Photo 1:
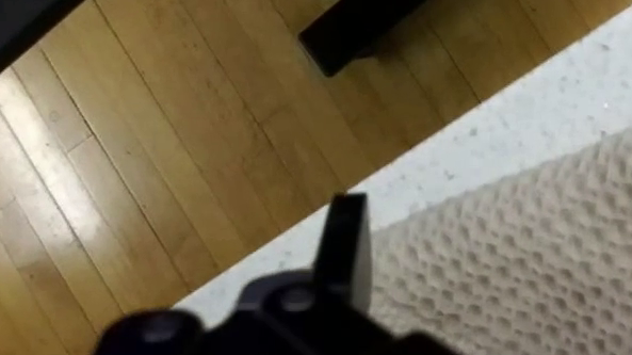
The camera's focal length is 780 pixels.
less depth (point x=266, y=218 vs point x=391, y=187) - point x=391, y=187
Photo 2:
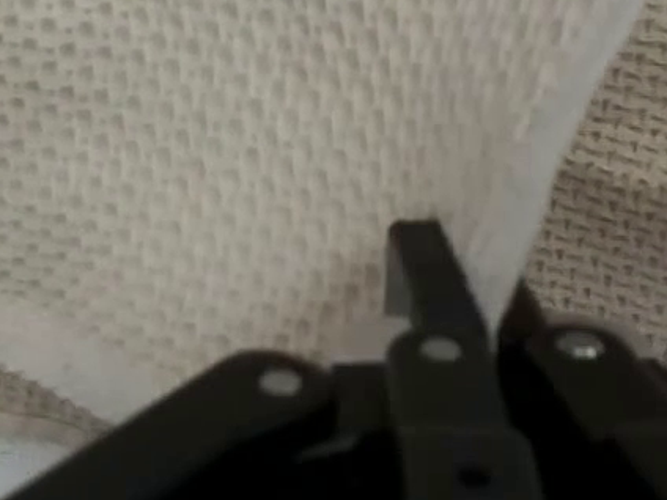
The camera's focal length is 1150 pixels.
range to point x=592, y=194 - 261 mm
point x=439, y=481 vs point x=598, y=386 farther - point x=598, y=386
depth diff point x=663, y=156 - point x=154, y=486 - 155 mm
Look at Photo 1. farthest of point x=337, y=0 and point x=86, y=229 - point x=86, y=229
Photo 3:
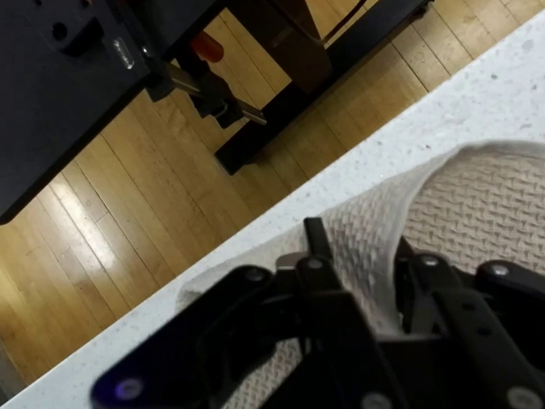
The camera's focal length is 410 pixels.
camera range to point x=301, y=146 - 1053 mm
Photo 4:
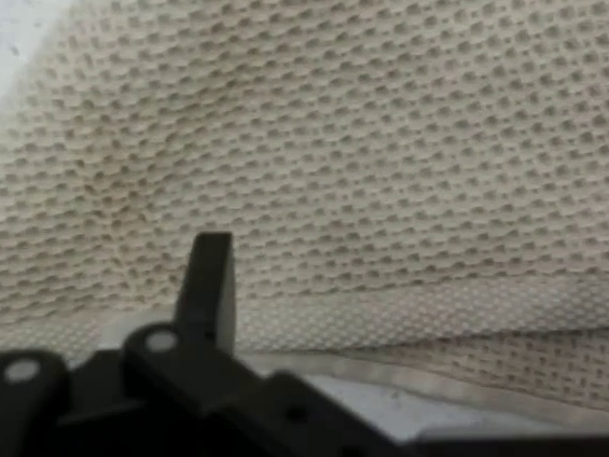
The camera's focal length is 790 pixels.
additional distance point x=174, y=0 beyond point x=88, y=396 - 78 mm
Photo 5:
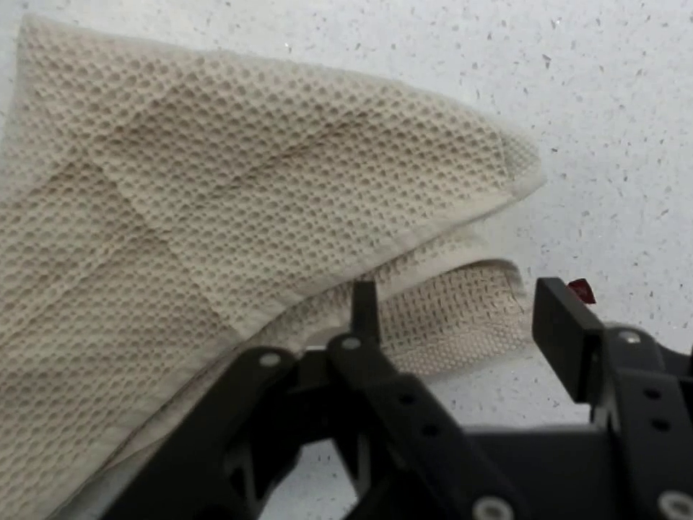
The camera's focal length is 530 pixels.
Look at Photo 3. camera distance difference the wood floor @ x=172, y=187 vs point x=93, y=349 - 936 mm
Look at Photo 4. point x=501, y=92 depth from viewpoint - 205 mm
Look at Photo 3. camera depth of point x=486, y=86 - 169 mm
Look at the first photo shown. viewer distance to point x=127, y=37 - 1230 mm
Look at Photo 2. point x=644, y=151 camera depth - 257 mm
